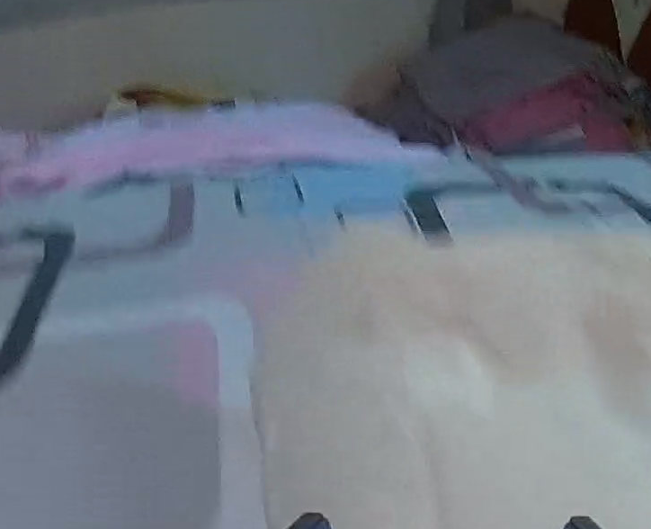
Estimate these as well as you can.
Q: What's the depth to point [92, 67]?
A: The depth is 1753mm.
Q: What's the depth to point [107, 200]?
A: The depth is 590mm.
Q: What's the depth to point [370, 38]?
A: The depth is 1937mm.
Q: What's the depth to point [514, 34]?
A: The depth is 1691mm.
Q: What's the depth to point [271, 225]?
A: The depth is 532mm.
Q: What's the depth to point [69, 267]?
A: The depth is 478mm.
